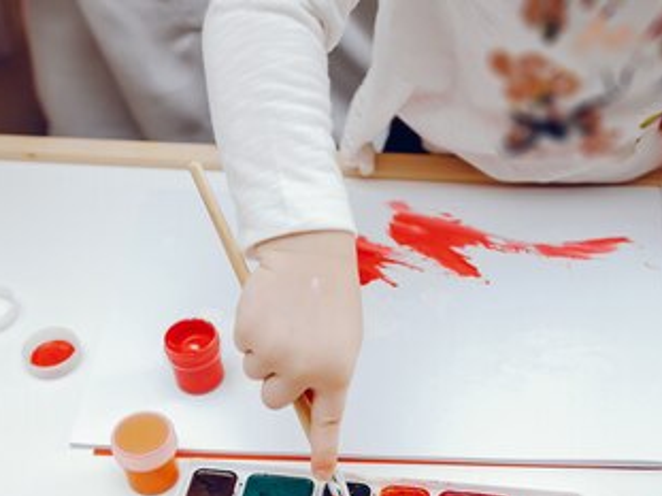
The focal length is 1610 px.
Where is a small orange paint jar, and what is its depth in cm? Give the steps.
Pixel: (145, 452)
Edges: (133, 414), (158, 494)
Size in pixels = √((158 − 133)² + (494 − 414)²) = 84 px
Actual size ≈ 3.9 cm
Depth = focal length × actual size / size in pixels = 1610 × 3.9 / 84 = 74.8 cm
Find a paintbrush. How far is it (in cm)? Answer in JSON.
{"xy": [301, 403], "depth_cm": 71.2}
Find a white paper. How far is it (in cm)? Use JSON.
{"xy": [450, 343], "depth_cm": 77.5}
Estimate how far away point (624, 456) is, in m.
0.725
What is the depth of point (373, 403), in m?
0.755
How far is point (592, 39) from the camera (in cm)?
79.2
